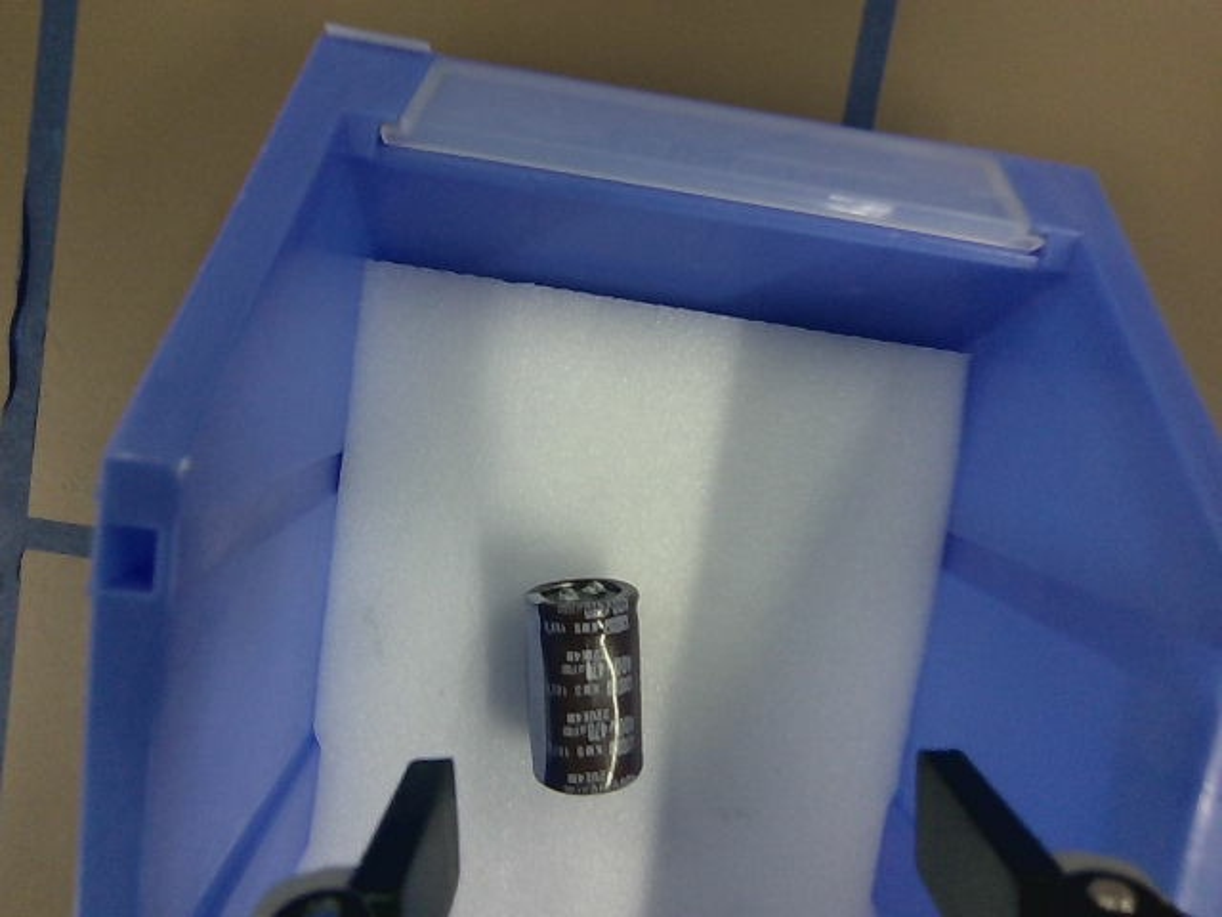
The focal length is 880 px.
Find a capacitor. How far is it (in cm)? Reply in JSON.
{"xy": [583, 640], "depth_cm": 22.5}
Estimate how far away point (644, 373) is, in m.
0.249
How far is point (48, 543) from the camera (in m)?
0.267
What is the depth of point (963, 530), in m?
0.249
